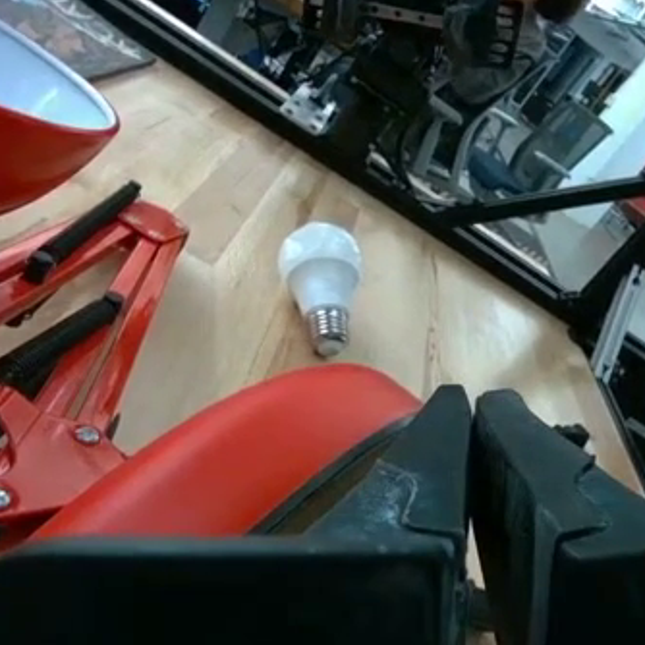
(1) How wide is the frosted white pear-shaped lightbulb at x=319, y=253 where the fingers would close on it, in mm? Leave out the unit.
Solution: 51
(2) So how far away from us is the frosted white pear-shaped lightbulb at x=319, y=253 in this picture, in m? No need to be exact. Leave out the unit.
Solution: 0.42
